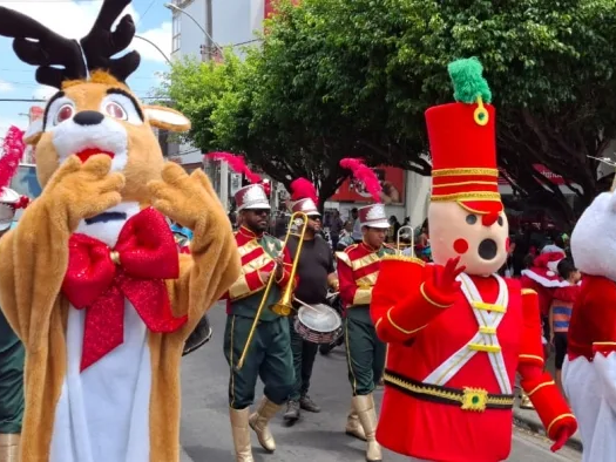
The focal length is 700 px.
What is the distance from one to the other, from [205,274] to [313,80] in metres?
8.71

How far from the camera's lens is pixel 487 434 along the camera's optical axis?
116 inches

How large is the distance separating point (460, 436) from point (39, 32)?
2348 millimetres

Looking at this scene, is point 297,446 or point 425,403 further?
point 297,446

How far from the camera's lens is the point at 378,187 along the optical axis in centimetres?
548

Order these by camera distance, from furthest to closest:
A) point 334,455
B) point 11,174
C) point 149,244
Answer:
1. point 334,455
2. point 11,174
3. point 149,244

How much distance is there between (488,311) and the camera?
2997 mm

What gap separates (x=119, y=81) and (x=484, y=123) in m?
1.56

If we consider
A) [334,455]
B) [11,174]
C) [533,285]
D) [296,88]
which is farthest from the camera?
[296,88]

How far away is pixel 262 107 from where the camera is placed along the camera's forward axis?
13995 millimetres

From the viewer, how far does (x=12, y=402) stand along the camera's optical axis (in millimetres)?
3784

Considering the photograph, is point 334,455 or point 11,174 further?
point 334,455

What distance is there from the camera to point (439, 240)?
3.08 metres

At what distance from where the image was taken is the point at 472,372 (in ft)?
9.73

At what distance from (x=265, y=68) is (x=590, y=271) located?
10143mm

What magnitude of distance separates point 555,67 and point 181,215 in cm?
636

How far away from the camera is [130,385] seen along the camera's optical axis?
8.48ft

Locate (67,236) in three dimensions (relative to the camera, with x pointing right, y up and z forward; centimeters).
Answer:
(-82, -2, 237)

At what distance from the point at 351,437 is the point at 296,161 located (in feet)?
45.4

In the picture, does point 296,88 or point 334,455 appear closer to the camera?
point 334,455

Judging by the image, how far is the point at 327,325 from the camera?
5.42 m

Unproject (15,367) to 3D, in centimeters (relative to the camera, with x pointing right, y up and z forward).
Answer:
(-160, -75, 383)

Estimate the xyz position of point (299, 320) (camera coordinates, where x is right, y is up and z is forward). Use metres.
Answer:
(-0.06, -0.69, 5.38)
